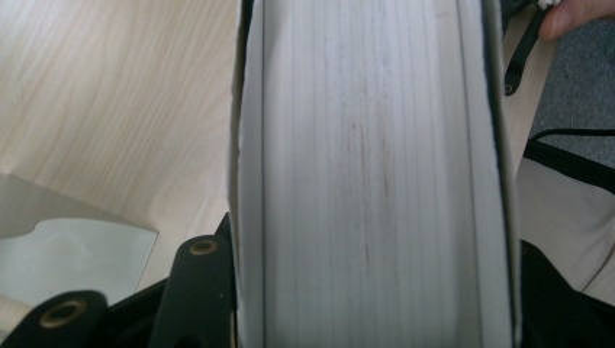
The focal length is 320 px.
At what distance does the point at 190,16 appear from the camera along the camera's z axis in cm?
28.0

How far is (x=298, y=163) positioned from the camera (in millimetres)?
64

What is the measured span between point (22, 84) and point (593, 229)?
0.555 meters

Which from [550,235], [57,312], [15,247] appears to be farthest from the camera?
[550,235]

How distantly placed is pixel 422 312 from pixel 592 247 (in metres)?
0.365

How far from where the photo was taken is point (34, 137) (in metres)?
0.262

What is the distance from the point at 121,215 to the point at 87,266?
1.83 inches

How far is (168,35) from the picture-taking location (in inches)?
10.89

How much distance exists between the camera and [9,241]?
251mm

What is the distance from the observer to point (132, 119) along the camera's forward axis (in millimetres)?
265

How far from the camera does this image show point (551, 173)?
35.5 cm

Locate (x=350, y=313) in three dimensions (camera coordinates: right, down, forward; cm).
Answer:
(0.8, 2.8, 6.2)

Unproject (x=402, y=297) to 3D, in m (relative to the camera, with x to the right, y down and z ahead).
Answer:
(0.018, 0.024, 0.061)

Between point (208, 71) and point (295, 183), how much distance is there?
0.243m

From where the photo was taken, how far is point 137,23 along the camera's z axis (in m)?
0.278

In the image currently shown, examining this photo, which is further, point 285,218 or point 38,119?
point 38,119

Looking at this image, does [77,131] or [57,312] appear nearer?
[57,312]

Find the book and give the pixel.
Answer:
(370,145)
